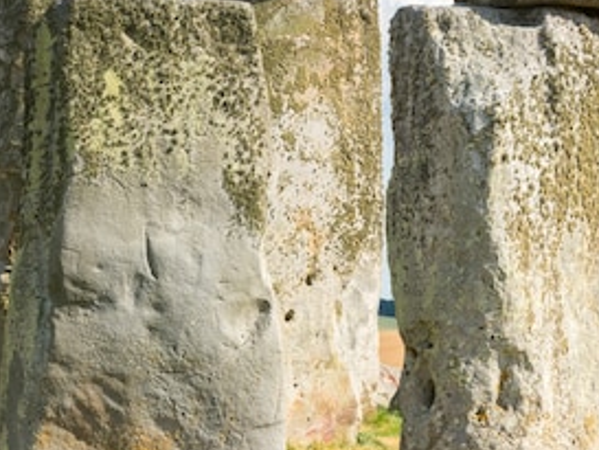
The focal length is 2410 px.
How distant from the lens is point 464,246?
46.5ft

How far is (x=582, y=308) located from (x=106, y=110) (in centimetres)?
340

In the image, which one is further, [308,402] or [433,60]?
[308,402]

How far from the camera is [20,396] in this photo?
13.2 meters

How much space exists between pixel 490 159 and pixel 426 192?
451 millimetres

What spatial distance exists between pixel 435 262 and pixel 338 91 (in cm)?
611

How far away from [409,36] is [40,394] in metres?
3.21

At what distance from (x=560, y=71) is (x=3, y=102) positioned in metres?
5.20

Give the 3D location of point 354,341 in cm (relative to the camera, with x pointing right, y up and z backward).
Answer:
(46, -98, -2036)

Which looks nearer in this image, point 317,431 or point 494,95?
point 494,95

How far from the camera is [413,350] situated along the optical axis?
14.5m

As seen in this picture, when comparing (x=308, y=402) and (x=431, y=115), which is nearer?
(x=431, y=115)

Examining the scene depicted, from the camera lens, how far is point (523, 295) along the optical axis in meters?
14.2

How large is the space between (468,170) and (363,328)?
652cm

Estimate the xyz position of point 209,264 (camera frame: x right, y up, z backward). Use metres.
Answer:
(-0.50, -0.22, -13.38)

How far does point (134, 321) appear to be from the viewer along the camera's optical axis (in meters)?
13.2

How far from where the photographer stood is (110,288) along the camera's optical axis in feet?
43.2

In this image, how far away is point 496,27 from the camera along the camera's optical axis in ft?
47.5

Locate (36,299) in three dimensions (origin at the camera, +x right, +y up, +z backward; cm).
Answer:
(-145, -41, -1323)

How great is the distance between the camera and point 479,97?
14.2m

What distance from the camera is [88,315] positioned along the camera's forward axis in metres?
13.2
